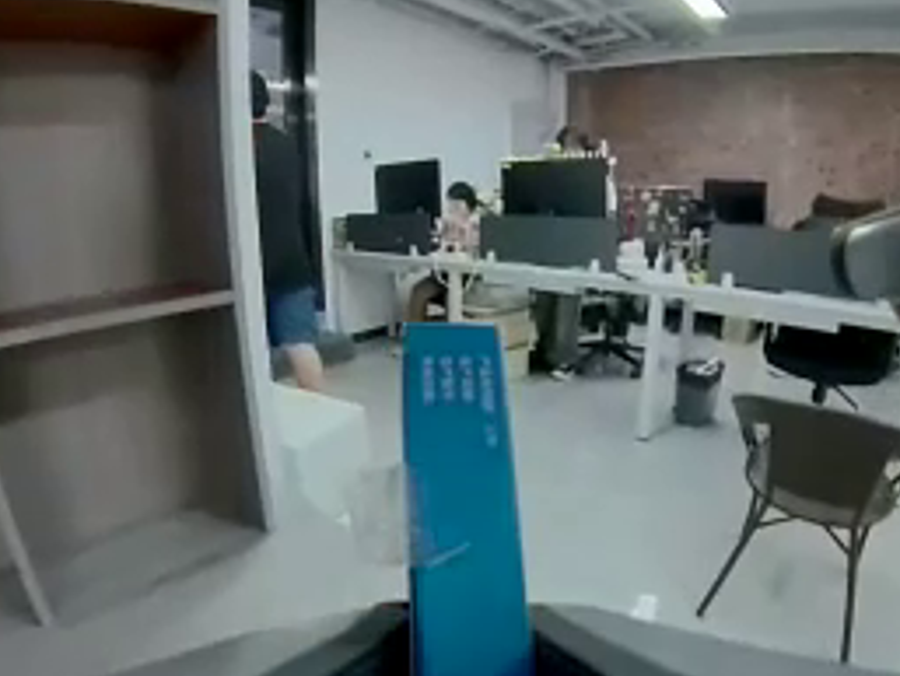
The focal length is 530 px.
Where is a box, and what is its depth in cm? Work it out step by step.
Pixel: (464, 569)
Edges: (410, 578), (522, 576)
Size in the image = √((522 - 410)² + (578 - 576)²) = 112 px
Physical size ≈ 2.1 cm
Distance from the camera = focal length × physical size / size in the image = 530 × 2.1 / 112 = 9.9 cm
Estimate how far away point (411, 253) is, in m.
3.575
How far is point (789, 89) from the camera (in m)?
4.419
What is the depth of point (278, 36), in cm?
359.6
